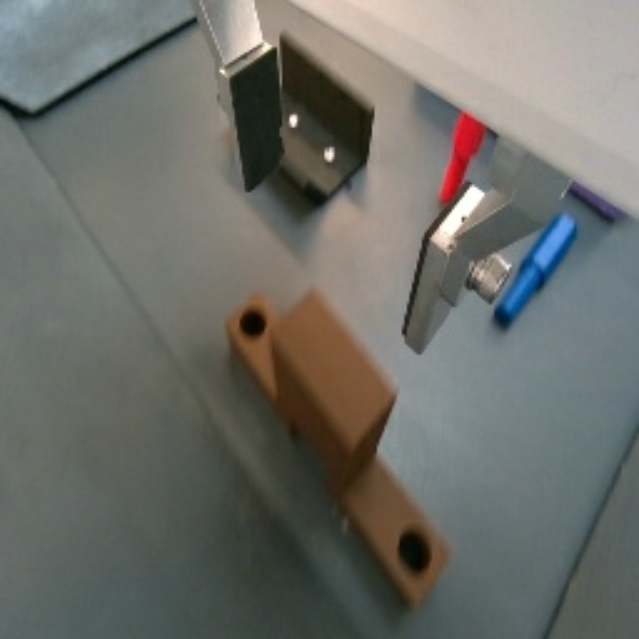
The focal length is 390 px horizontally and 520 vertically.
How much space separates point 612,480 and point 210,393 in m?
0.29

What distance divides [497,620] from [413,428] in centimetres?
9.9

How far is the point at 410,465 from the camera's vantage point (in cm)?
27.0

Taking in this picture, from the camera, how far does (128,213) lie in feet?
1.16

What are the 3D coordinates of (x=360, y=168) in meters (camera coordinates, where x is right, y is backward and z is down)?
(0.047, -0.380, -0.110)

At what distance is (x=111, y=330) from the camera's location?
0.883 feet

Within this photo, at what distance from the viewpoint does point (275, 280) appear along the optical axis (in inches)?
12.91

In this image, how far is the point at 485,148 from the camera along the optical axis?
39.4cm

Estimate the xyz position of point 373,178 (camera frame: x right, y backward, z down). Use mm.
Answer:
(59, -376, -102)

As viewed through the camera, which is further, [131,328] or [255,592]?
[131,328]

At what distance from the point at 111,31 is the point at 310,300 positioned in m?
0.39

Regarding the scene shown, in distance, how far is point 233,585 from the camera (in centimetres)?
19.7

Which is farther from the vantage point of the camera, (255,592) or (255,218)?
(255,218)

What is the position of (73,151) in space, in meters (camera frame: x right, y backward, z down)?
(-0.238, -0.385, -0.126)

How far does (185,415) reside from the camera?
0.26 metres

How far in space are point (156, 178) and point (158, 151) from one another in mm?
29

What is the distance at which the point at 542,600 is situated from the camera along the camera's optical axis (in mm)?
238

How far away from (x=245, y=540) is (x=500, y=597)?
15.9 centimetres

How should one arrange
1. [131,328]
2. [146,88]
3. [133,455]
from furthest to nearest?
[146,88], [131,328], [133,455]

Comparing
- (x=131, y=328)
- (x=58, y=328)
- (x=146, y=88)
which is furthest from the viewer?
(x=146, y=88)

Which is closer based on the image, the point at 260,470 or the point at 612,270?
the point at 260,470

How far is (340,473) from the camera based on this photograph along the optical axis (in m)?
0.21

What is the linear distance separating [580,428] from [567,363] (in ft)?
0.13
